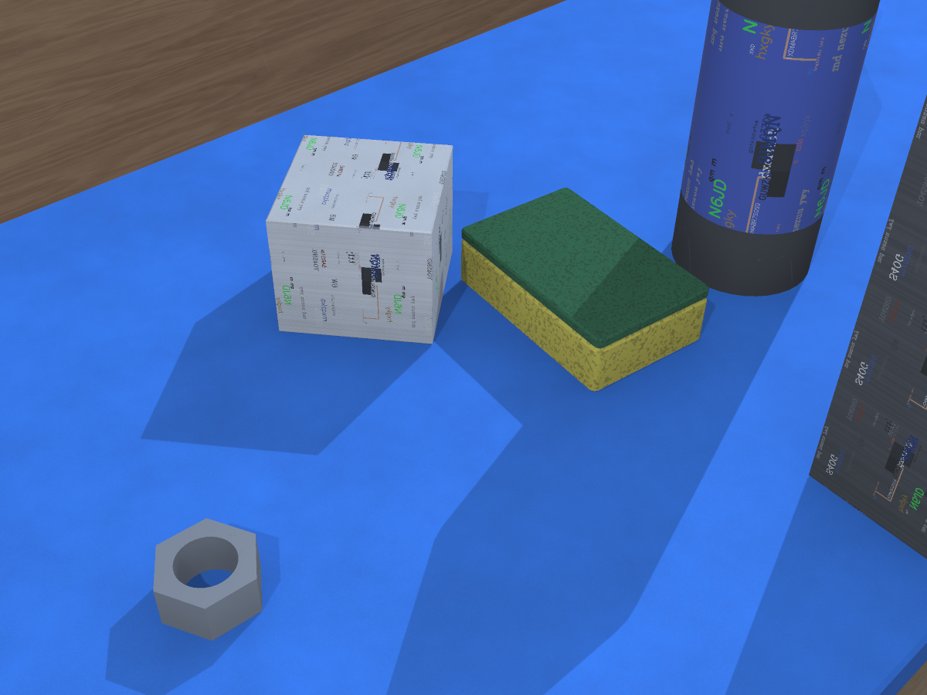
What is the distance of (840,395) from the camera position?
18.16 inches

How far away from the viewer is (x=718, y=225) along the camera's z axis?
1.888 ft

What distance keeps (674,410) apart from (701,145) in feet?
0.452

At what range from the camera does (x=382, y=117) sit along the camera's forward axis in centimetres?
73.6

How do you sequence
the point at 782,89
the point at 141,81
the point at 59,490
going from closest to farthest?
the point at 59,490 < the point at 782,89 < the point at 141,81

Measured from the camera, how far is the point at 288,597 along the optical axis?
443 millimetres

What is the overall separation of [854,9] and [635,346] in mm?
179

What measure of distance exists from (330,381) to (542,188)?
207 mm

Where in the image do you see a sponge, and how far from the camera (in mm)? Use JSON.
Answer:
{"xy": [582, 286], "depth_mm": 543}

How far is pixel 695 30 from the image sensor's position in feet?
2.766

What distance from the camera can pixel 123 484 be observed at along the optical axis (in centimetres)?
48.8

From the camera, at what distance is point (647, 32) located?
84.0 cm

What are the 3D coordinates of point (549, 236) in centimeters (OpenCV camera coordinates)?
(4.4, -5.7, 57.5)

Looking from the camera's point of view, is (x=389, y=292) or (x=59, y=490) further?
(x=389, y=292)

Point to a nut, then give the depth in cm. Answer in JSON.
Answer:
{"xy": [201, 557], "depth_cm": 44.6}

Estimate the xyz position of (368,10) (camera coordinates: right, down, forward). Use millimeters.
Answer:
(-83, -295, 977)

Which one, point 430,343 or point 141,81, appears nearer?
point 430,343

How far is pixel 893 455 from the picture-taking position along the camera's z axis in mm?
452

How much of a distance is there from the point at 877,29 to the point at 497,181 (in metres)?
0.367
